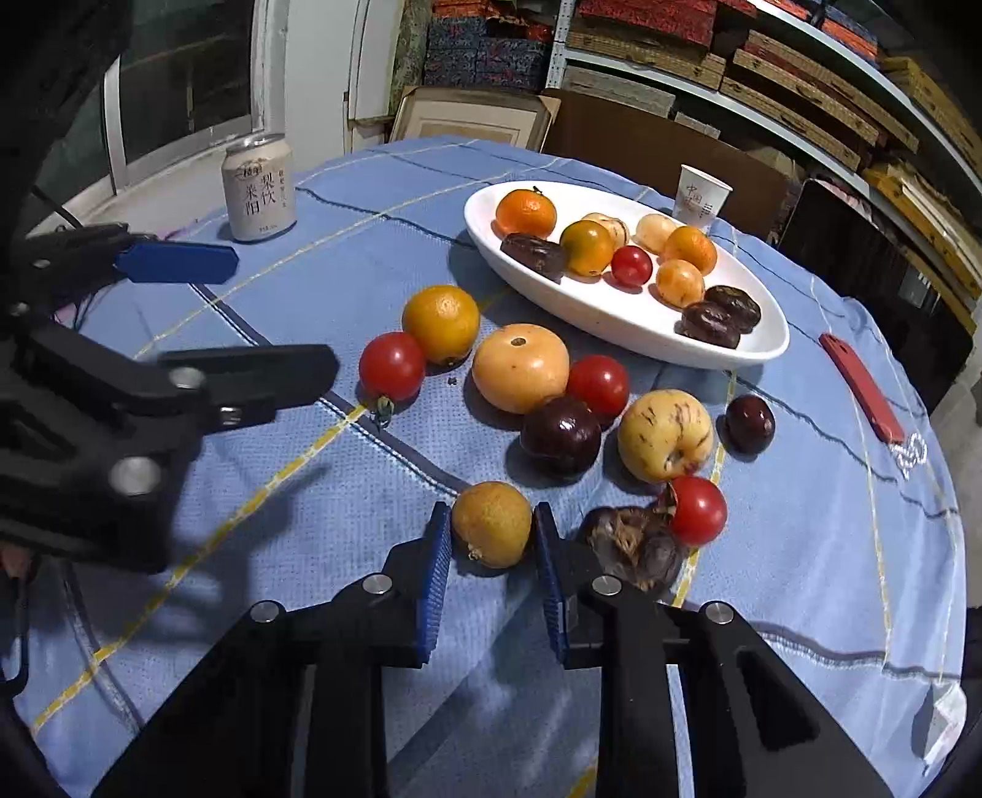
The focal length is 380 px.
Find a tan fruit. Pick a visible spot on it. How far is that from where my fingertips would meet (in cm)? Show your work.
Where the fingertips would meet: pixel (496, 523), depth ~ 12.9 cm
Tan fruit: pixel (492, 516), depth ~ 11.0 cm
Ahead = object depth - fingertip depth = 11.0 - 12.9 = -1.9 cm
Right of the fingertips ~ -0.1 cm
Down from the fingertips ~ -0.7 cm
Distance = sqrt(ahead**2 + right**2 + down**2) = sqrt((-1.9)**2 + (-0.1)**2 + (-0.7)**2) = 2.0 cm
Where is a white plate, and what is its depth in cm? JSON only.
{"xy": [636, 322], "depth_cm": 15.8}
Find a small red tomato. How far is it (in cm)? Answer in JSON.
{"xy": [632, 267], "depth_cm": 22.6}
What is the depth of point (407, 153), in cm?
44.1
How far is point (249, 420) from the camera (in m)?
0.071
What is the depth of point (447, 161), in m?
0.433
